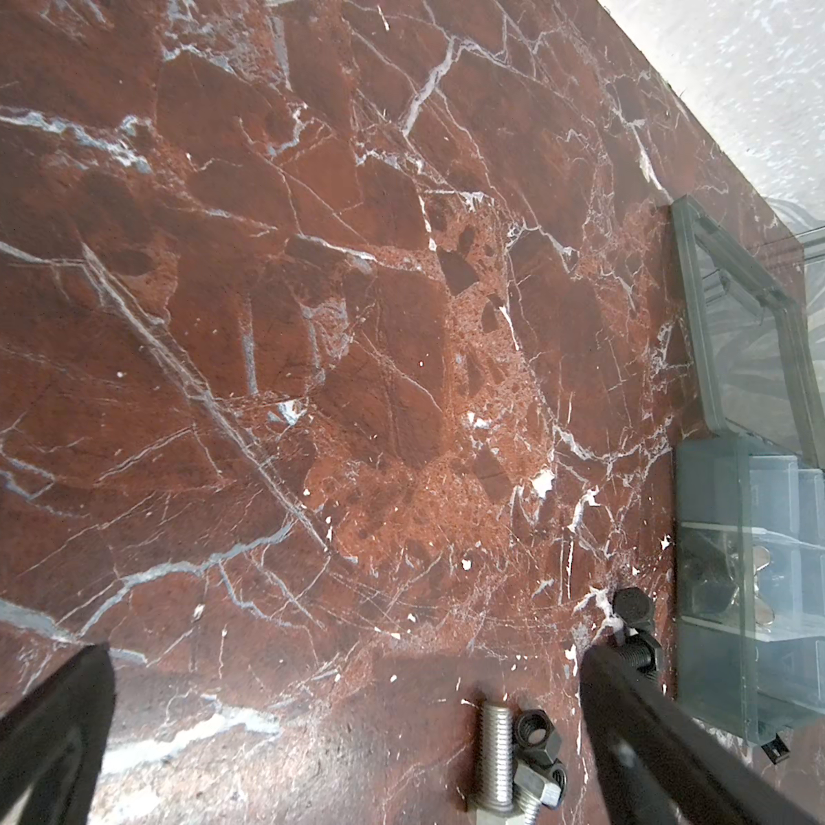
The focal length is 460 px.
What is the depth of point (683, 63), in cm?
44.4
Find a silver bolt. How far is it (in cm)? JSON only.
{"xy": [498, 720], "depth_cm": 23.0}
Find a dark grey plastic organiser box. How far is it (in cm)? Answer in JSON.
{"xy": [773, 617], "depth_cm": 34.8}
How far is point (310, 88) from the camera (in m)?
0.214
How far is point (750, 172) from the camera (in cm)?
56.1
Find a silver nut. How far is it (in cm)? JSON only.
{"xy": [534, 780], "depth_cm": 22.8}
